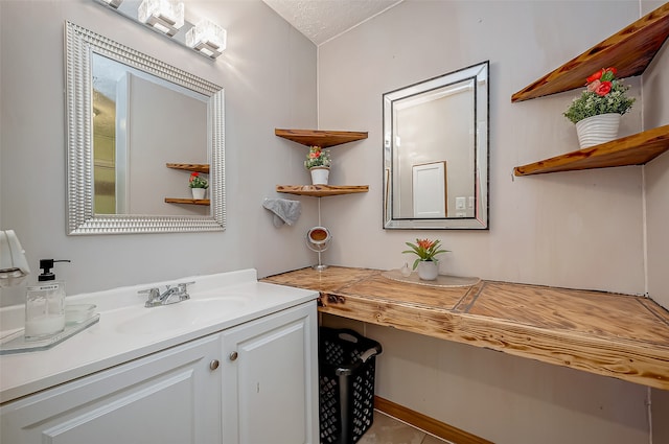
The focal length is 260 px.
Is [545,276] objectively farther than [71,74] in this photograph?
Yes

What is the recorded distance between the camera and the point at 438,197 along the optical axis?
1598 mm

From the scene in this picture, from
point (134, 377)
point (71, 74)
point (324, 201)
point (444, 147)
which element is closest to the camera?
point (134, 377)

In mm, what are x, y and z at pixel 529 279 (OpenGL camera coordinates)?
(1002, -296, -1334)

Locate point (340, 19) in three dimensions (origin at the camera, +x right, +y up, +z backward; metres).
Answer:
(0.04, 1.47, -1.88)

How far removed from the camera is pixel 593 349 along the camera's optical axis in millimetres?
757

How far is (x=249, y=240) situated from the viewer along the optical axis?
1608 millimetres

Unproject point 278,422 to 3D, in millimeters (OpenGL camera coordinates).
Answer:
(-237, -852, -1102)

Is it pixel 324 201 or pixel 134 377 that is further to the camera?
pixel 324 201

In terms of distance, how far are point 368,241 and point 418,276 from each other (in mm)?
468

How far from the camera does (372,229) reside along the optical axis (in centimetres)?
187

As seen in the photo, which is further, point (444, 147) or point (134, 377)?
point (444, 147)

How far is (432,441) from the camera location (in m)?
1.51

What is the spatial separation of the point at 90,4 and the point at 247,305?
1372mm

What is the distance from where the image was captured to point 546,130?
1.29 metres

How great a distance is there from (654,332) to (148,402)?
4.91 ft

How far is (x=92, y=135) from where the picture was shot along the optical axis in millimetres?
1043

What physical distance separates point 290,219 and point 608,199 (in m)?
1.65

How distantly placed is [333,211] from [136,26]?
4.89 ft

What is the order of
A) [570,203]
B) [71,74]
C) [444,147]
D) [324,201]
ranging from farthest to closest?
[324,201]
[444,147]
[570,203]
[71,74]

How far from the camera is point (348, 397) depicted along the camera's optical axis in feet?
4.67

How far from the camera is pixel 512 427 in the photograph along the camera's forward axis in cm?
135

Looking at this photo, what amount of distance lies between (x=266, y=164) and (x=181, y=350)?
1.19 meters
